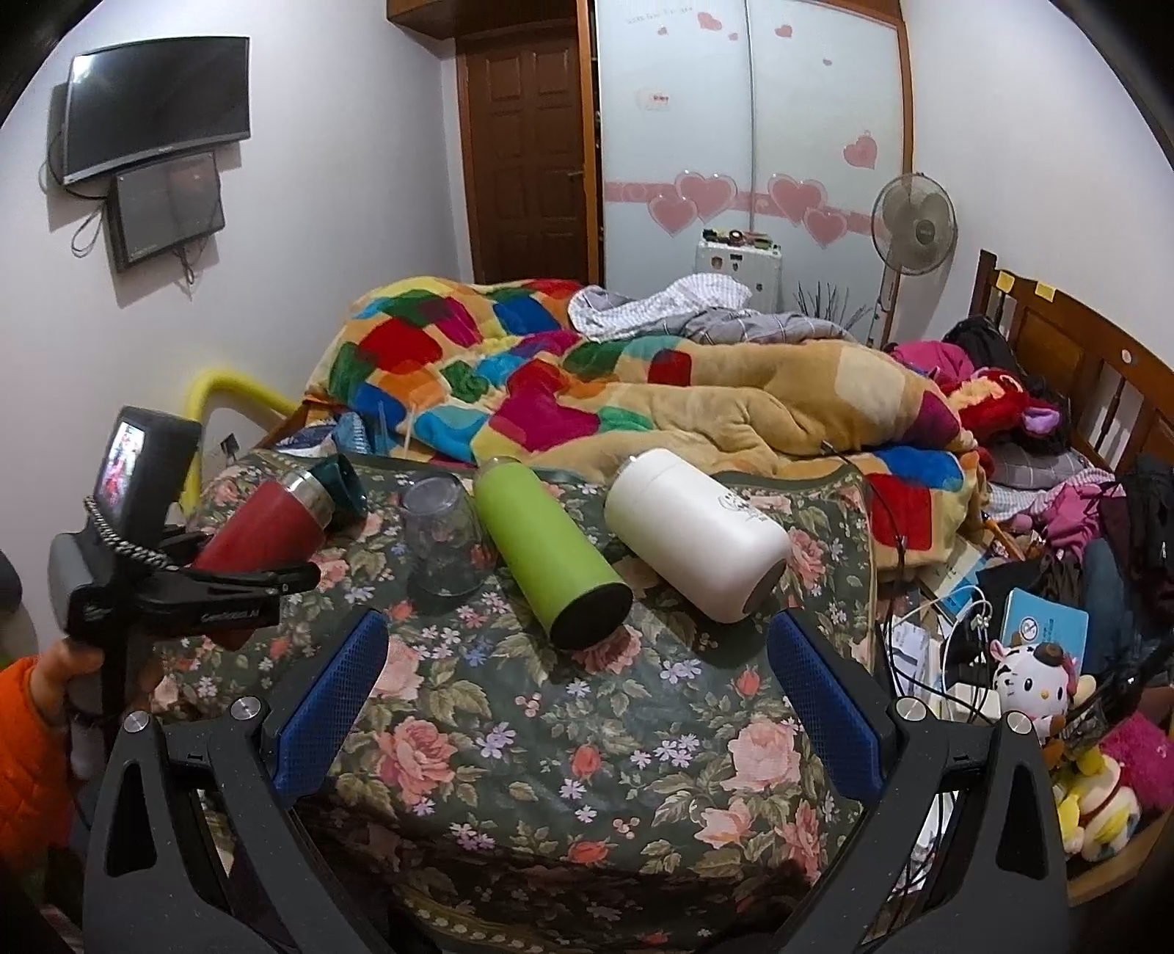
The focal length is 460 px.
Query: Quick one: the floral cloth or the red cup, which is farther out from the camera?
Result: The floral cloth
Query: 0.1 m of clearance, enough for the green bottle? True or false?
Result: True
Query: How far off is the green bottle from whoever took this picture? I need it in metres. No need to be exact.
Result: Around 0.31 m
